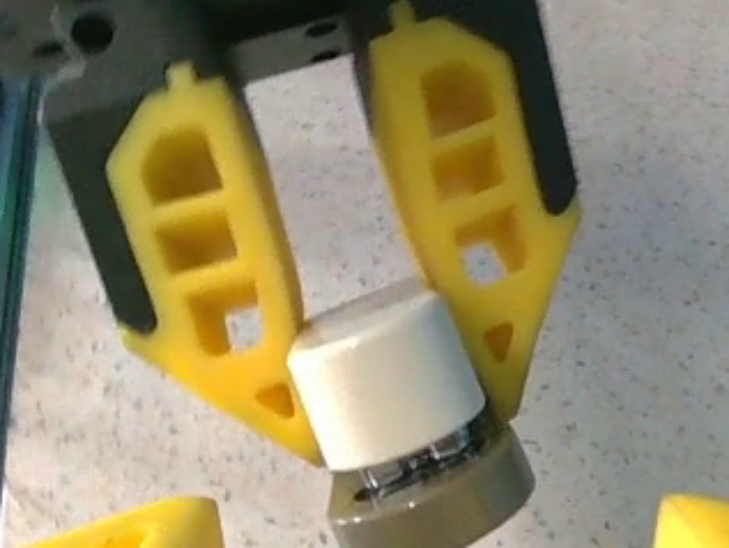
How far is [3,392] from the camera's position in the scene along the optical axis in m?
0.368

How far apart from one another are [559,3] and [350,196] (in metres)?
0.203

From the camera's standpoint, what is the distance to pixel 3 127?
0.467m

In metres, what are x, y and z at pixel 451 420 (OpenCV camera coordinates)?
(0.011, 0.018, 0.116)

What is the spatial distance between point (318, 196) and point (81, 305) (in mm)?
115

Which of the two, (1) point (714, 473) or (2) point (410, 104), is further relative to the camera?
(1) point (714, 473)

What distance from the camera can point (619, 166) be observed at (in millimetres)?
430

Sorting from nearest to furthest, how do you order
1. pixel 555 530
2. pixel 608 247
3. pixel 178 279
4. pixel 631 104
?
1. pixel 178 279
2. pixel 555 530
3. pixel 608 247
4. pixel 631 104

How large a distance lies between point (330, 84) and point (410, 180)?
364 millimetres

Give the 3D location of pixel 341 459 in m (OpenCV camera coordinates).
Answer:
(-0.003, 0.024, 0.119)

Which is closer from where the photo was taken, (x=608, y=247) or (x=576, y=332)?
(x=576, y=332)

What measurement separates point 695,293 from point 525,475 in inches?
11.27

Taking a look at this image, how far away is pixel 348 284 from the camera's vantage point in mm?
391

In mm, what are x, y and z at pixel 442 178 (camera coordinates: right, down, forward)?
(12, -14, 135)

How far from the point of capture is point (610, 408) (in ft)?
1.123

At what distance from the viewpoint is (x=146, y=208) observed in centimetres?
13.1

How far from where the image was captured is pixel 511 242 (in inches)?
5.42

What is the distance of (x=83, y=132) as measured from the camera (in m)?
0.129

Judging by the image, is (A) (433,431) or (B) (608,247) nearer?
(A) (433,431)

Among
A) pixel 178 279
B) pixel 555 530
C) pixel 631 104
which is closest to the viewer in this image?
pixel 178 279

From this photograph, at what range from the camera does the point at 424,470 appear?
115mm

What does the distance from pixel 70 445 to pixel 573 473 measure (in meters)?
0.186

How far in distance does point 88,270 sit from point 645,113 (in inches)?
11.11
